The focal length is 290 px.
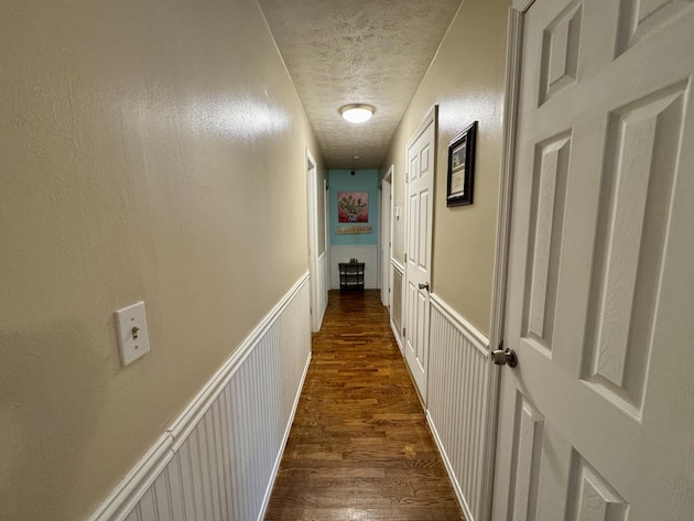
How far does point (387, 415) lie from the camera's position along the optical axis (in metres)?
2.03

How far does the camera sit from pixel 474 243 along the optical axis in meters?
1.26

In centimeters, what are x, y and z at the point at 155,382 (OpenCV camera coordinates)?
(-43, 27, 64)

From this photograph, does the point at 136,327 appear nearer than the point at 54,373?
No

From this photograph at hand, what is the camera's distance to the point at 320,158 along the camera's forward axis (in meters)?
3.91

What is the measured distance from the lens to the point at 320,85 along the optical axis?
216cm

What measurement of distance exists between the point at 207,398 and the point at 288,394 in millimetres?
1160

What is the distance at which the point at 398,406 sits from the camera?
6.97 ft

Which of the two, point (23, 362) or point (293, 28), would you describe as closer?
point (23, 362)

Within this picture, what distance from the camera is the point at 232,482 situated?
1.03 m

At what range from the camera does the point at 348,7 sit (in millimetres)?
1363

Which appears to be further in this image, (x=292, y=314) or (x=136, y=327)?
(x=292, y=314)

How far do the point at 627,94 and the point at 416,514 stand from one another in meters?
1.73

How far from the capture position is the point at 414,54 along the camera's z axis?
5.79 ft

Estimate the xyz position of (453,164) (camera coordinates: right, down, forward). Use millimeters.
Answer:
(554, -500, 1478)

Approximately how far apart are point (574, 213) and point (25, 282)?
1.05 meters

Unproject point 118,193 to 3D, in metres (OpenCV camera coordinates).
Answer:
(-0.43, -0.13, 0.54)

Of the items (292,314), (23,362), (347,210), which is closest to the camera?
(23,362)

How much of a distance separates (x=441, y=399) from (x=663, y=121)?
160cm

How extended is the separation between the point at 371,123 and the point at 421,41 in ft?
4.61

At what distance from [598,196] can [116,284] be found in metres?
1.00

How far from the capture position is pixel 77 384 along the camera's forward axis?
1.53 ft

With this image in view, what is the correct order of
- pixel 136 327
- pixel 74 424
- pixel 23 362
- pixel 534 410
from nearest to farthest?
pixel 23 362 → pixel 74 424 → pixel 136 327 → pixel 534 410
